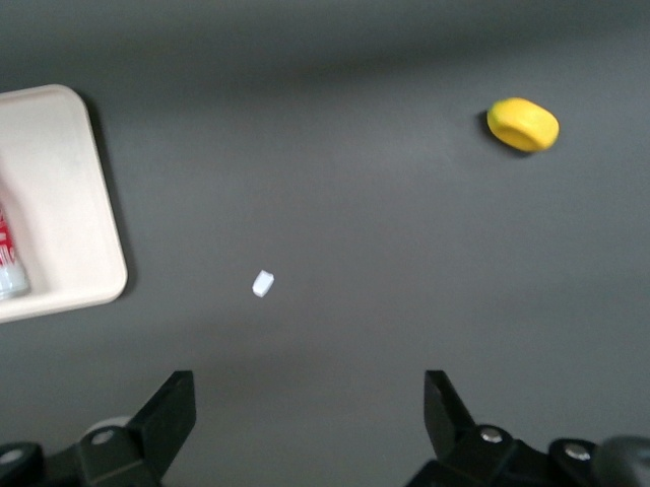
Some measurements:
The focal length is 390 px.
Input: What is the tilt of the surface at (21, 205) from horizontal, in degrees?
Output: 3
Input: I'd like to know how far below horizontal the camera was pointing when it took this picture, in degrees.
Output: 85
